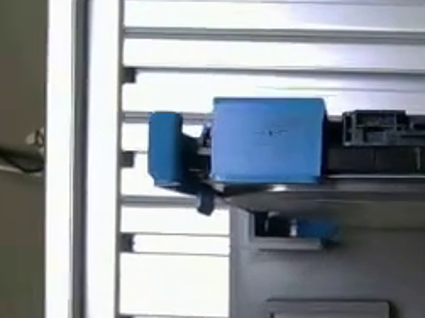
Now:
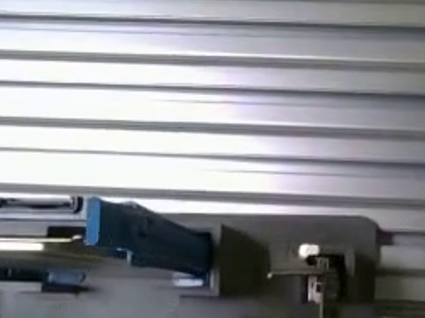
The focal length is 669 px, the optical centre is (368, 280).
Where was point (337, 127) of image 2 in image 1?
out of view
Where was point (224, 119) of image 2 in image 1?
out of view
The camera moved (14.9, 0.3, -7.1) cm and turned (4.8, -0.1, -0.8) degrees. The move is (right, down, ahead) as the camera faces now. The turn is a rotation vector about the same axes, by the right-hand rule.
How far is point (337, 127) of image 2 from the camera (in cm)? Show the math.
In image 1: out of view, so can't triangulate
Depth by eye ≈ 38.4 cm
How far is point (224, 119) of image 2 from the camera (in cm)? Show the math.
In image 1: out of view, so can't triangulate
Depth by eye ≈ 38.6 cm
